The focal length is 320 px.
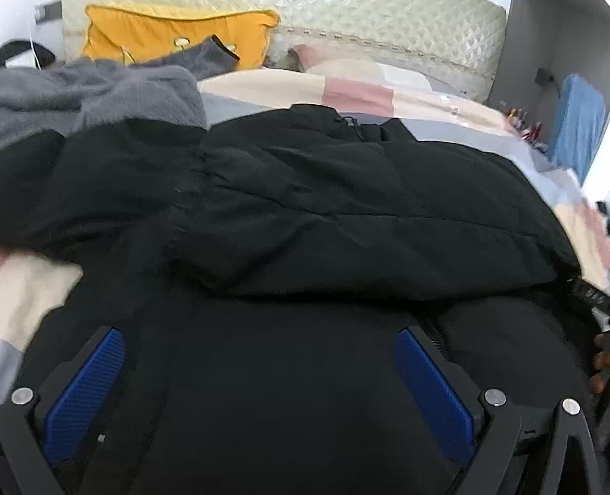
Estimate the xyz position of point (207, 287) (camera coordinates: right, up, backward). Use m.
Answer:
(-0.068, -0.028, -0.216)

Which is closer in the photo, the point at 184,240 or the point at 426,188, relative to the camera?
the point at 184,240

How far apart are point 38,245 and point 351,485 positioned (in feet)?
1.043

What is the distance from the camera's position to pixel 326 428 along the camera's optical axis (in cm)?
14.3

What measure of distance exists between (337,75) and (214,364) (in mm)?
820

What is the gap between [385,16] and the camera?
2.926 feet

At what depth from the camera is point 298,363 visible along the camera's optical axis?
0.579 feet

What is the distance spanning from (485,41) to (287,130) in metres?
1.188

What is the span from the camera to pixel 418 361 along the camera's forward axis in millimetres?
101

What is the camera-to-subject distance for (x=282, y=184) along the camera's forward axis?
242 millimetres

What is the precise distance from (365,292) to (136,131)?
0.311 meters

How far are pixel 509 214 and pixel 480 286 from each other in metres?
0.080

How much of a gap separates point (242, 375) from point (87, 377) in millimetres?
101

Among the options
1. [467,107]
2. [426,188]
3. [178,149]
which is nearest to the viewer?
[426,188]

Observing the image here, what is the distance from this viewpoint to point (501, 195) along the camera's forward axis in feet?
0.868

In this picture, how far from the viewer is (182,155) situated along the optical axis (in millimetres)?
335

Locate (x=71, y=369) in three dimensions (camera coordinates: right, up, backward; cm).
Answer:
(-6.9, -3.9, -7.3)

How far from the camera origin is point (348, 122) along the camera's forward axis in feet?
1.541

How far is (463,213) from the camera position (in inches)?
9.63

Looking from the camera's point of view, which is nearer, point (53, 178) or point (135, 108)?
point (53, 178)

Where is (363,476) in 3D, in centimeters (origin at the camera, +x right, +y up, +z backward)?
(3.2, -10.8, -12.2)

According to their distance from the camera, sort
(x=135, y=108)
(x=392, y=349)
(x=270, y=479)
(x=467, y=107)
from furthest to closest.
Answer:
1. (x=467, y=107)
2. (x=135, y=108)
3. (x=392, y=349)
4. (x=270, y=479)

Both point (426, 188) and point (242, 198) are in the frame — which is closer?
point (242, 198)
